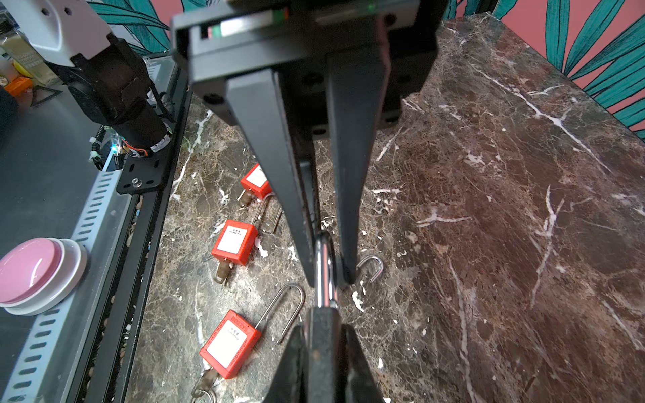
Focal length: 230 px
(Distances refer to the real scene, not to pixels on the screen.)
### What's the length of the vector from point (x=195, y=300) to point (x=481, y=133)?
47 cm

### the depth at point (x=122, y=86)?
30 cm

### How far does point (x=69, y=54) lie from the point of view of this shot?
24 cm

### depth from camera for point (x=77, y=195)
35 cm

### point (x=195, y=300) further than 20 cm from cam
yes

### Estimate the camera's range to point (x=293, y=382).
6 cm

